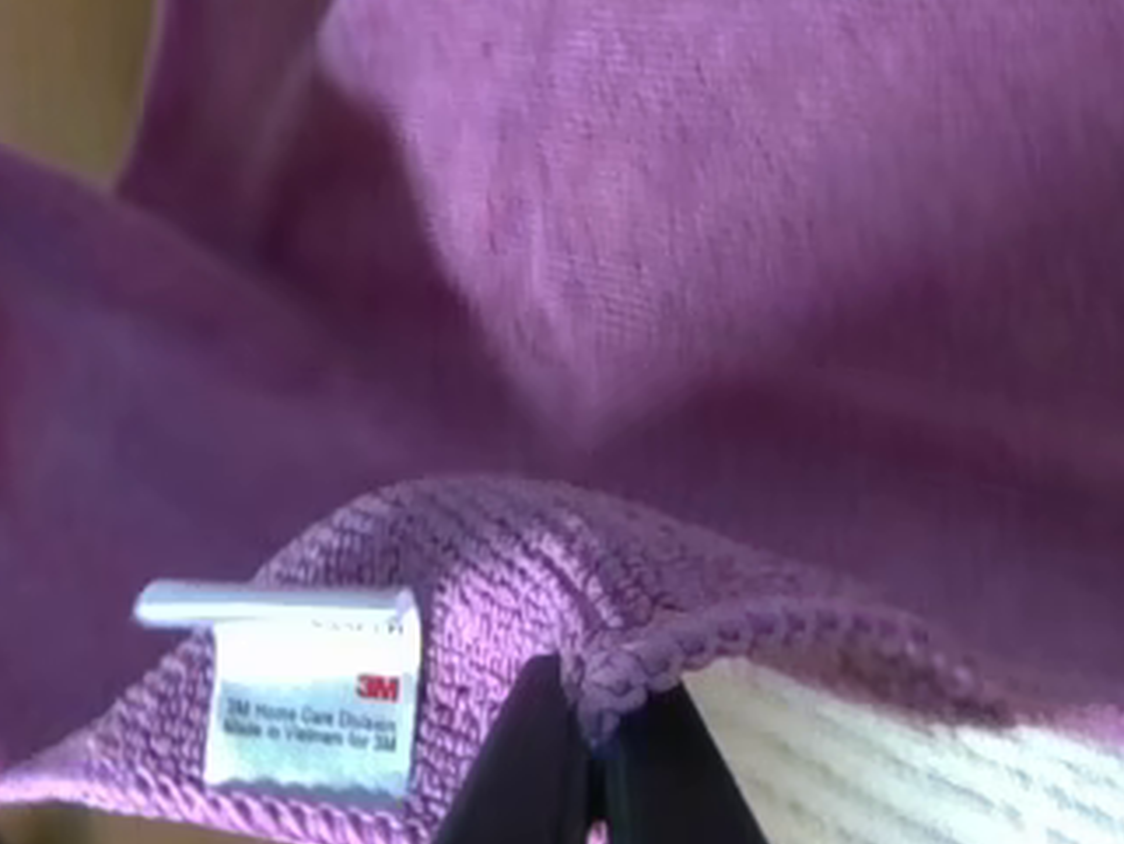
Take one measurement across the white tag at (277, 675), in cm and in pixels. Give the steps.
Physical size ≈ 2.1 cm
Edge pixels: (273, 794), (280, 591)
Size in pixels = √((280 − 273)² + (794 − 591)²) = 203 px
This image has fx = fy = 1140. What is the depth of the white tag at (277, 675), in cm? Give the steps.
Depth = focal length × physical size / size in pixels = 1140 × 2.1 / 203 = 11.8 cm
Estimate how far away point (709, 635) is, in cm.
8.9
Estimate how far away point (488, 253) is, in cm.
22.9
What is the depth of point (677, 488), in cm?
19.9
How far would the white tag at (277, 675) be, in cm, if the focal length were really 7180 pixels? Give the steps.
Depth = focal length × physical size / size in pixels = 7180 × 2.1 / 203 = 74.3 cm
